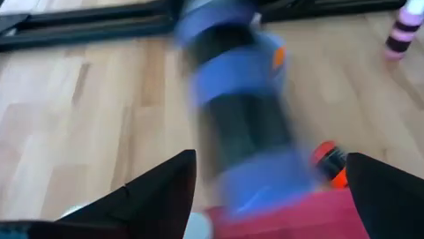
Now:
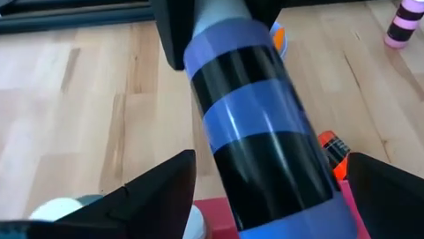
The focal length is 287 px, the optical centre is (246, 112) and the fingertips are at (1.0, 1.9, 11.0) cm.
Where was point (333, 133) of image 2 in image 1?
[334, 143]
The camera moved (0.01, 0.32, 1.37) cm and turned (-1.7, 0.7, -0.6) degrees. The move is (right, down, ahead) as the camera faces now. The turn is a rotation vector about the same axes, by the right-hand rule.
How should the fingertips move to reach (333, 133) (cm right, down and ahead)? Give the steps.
Match in image 1: (334, 143)
Lens distortion: small
Corrected for the turn = (334, 143) rotated by (1.7, -0.7, 0.6) degrees = (330, 135)
Shift in x = 330 - 333 = -3 px, too small to triangulate
Depth by eye ≈ 30.9 cm
Right of the camera = (x - centre x) · depth / focal length = (333 - 246) · 30.9 / 287 = 9.4 cm
Down from the camera = (y - centre y) · depth / focal length = (133 - 112) · 30.9 / 287 = 2.3 cm
Offset = (right, down, depth) - fingertips = (9.4, 2.3, 30.9) - (1.0, 1.9, 11.0) = (8.4, 0.4, 19.9) cm
Would the fingertips close on that exact spot? no
